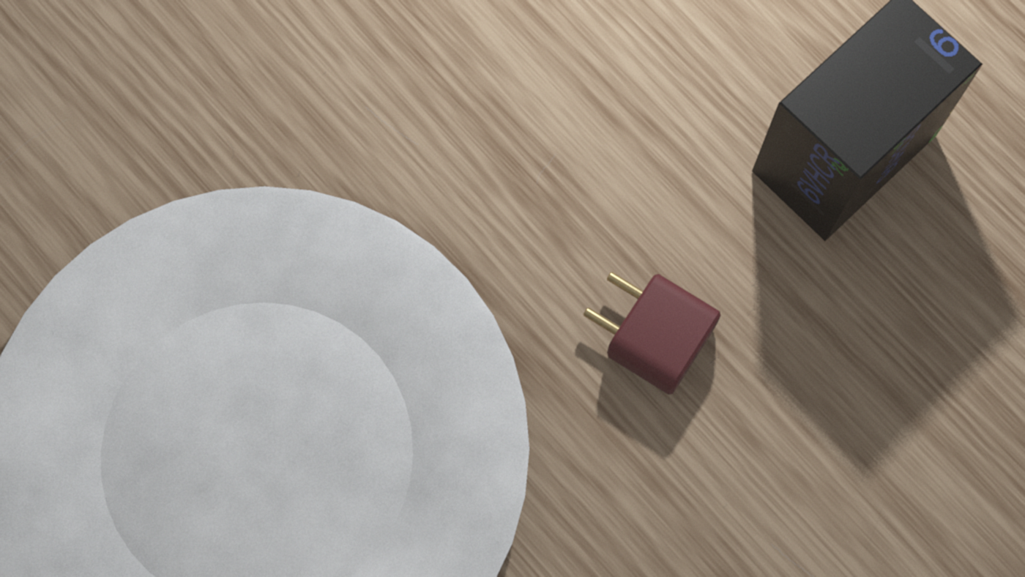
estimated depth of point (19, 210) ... 31 inches
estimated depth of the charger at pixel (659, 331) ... 30 inches
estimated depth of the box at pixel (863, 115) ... 28 inches
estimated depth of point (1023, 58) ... 32 inches
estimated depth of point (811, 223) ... 31 inches
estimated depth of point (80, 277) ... 30 inches
